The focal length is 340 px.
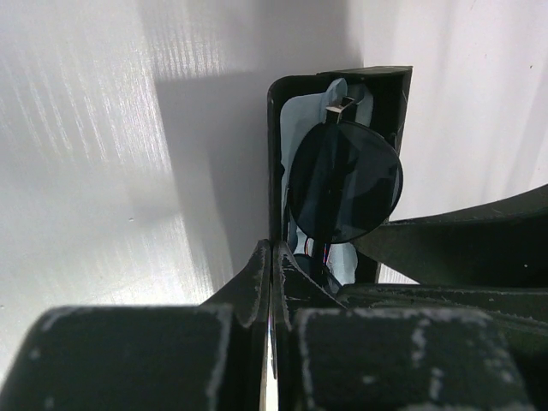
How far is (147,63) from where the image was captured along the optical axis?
0.126 m

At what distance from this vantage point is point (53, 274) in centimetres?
13.1

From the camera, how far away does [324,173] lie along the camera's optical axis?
6.50 inches

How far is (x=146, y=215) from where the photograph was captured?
14.6 centimetres

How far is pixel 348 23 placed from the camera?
0.577ft

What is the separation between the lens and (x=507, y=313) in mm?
108

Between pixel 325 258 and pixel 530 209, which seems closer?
pixel 530 209

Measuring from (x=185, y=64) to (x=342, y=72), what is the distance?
0.243ft

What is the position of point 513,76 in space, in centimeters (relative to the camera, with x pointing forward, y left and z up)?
(31.4, -22.4, 12.1)

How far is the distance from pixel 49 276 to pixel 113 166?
0.051 meters

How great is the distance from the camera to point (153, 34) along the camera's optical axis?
0.406 feet

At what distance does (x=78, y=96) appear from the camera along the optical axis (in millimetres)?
116

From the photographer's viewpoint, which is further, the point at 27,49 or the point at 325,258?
the point at 325,258

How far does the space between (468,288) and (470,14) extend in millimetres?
215

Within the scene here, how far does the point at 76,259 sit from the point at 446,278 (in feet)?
0.550

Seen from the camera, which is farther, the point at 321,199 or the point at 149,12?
the point at 321,199

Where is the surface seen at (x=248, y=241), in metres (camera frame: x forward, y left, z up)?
(0.187, 0.015, -0.021)
